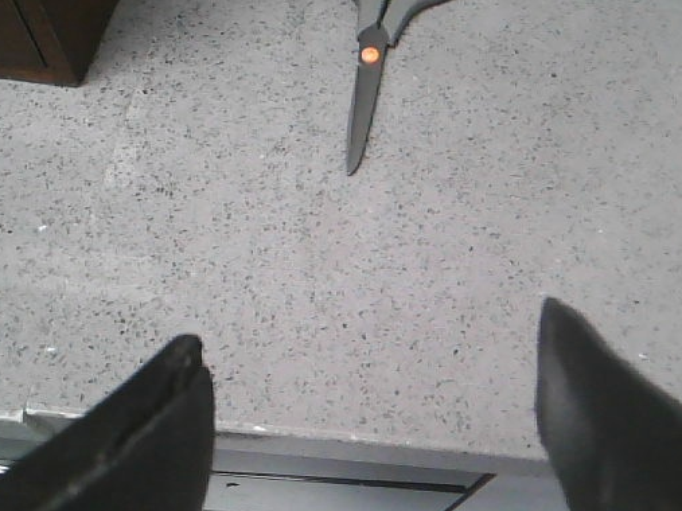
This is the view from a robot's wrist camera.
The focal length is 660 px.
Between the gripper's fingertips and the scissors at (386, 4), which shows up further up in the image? the scissors at (386, 4)
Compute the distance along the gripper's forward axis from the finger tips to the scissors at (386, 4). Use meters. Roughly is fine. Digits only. 0.32
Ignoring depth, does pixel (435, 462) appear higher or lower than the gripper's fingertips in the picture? lower
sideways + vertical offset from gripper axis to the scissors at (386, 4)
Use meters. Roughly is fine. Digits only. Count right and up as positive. 0.01, 0.04
